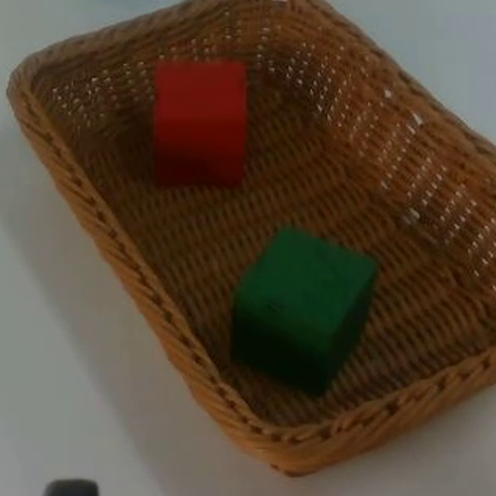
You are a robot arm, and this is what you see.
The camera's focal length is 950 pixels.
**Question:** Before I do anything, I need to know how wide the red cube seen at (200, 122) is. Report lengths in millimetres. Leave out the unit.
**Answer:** 49

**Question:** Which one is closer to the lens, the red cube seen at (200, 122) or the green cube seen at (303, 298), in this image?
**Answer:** green cube

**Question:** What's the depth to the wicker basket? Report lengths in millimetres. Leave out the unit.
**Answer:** 477

